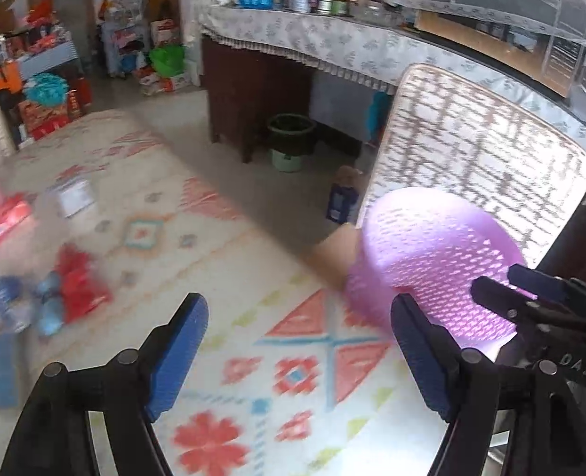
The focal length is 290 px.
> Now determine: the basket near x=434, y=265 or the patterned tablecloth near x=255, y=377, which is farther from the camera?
basket
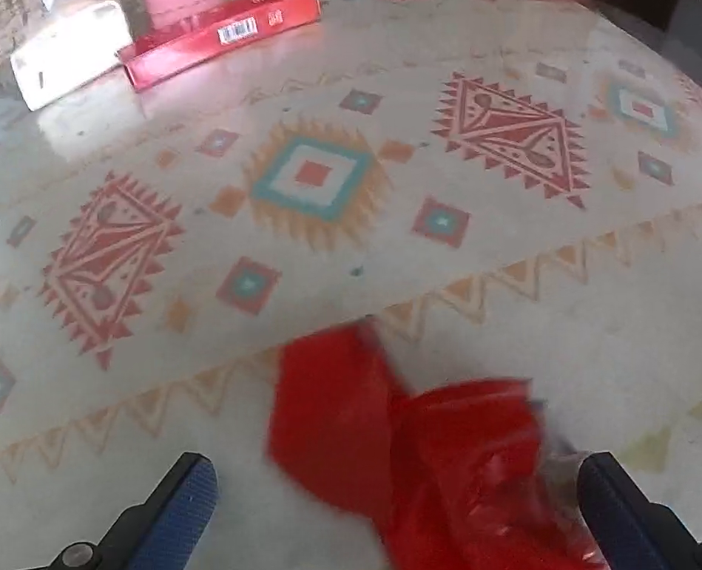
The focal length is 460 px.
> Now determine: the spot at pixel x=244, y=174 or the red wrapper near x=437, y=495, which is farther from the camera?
spot at pixel x=244, y=174
